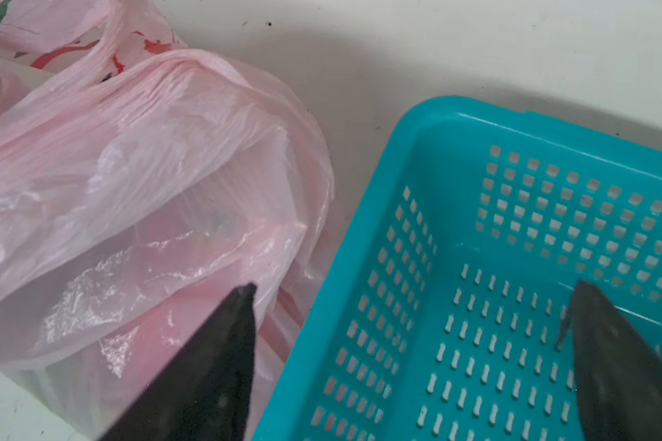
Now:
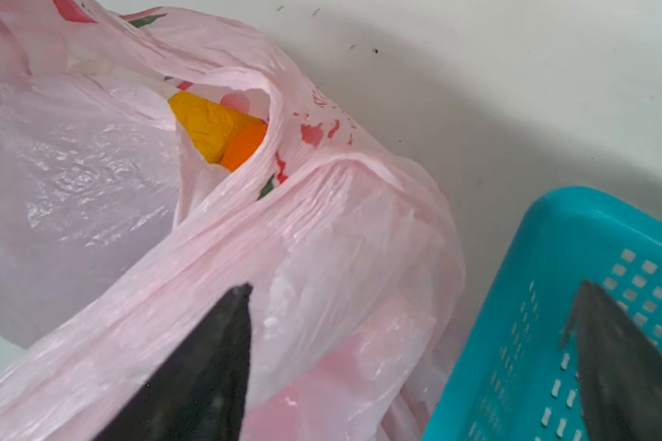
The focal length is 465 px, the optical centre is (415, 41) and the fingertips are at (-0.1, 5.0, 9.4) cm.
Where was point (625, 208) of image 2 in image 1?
[486, 107]
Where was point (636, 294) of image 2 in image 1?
[510, 186]
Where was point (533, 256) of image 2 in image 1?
[405, 161]
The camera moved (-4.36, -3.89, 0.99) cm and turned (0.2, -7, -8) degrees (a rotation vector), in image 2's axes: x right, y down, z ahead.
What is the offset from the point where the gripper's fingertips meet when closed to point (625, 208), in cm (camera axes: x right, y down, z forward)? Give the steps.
Match in image 1: (486, 107)
Lens distortion: small
Without the rotation = (486, 107) rotated by (-0.2, 7, 8) degrees = (535, 124)
Shift in x = 535 - 625 = -90 px
Pixels from centre = 535 - 415 = 120 px
Depth = (focal length * move right - pixels from centre * move ahead) / shift = (465 * (-4.36) - 120 * 0.99) / (-90) = (-2027.4 - 118.8) / (-90) = -2146.2 / (-90) = 23.8 cm
Right of the camera ≈ 10.8 cm
Down from the camera ≈ 8.1 cm
Offset = (right, down, depth) - fingertips = (10.8, 8.1, 23.8) - (-0.1, 5.0, 9.4) = (10.9, 3.1, 14.4) cm
Between the fingers? no
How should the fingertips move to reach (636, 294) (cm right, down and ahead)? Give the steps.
Match in image 1: (510, 186)
Lens distortion: small
Without the rotation = (510, 186) rotated by (-0.2, 7, 8) degrees = (549, 208)
Shift in x = 549 - 636 = -87 px
Pixels from centre = 549 - 415 = 134 px
Depth = (focal length * move right - pixels from centre * move ahead) / shift = (465 * (-4.36) - 134 * 0.99) / (-87) = (-2027.4 - 132.66) / (-87) = -2160.06 / (-87) = 24.8 cm
Right of the camera ≈ 11.9 cm
Down from the camera ≈ 12.7 cm
Offset = (right, down, depth) - fingertips = (11.9, 12.7, 24.8) - (-0.1, 5.0, 9.4) = (12.0, 7.7, 15.4) cm
Between the fingers? no
